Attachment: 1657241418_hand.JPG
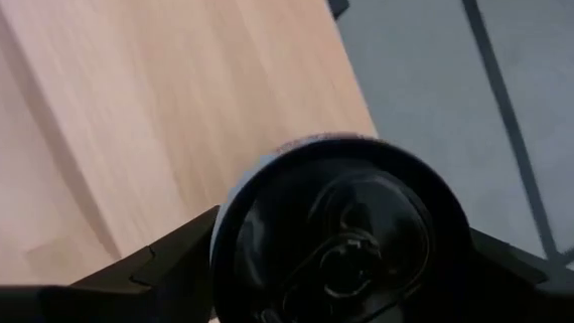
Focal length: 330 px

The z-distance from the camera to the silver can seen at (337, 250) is 79 millimeters.
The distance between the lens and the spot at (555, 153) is 1458 millimeters.
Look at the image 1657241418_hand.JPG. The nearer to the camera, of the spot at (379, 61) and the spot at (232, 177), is the spot at (232, 177).
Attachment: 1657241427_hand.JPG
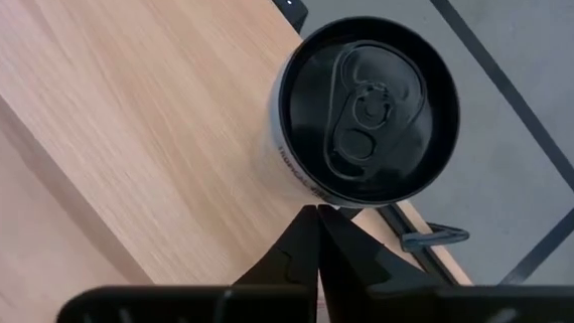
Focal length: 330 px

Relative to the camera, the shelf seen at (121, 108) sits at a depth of 234 millimeters.
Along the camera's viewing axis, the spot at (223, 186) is 240 millimeters out.
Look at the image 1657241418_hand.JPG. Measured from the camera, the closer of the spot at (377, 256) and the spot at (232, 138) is the spot at (377, 256).
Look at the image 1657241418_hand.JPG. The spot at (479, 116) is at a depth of 1383 millimeters.
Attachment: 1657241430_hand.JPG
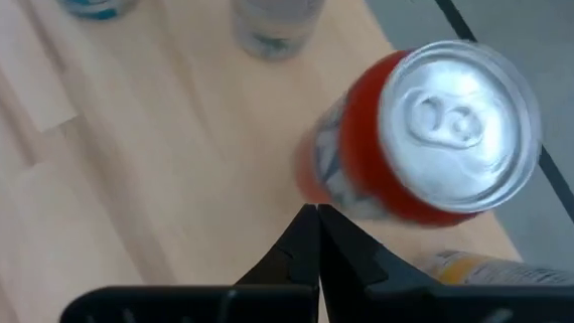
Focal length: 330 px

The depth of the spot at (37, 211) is 317 millimeters.
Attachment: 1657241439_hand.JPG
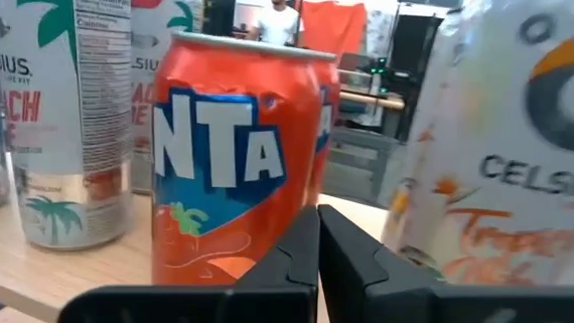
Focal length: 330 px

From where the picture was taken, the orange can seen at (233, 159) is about 119 millimeters away.
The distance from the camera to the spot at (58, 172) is 161 millimeters.
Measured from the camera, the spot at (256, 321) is 35 millimeters away.
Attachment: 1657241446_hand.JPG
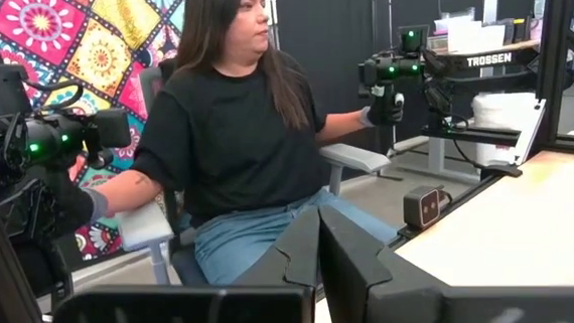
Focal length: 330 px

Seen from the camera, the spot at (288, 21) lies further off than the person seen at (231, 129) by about 1401 millimeters.
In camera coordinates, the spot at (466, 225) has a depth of 437 millimeters.
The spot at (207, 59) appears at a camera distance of 709 millimeters.
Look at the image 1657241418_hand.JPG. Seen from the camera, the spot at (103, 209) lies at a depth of 215 millimeters.
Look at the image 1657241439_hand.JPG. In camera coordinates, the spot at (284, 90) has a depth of 117 millimeters.
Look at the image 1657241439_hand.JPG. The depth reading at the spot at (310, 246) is 74 millimeters.
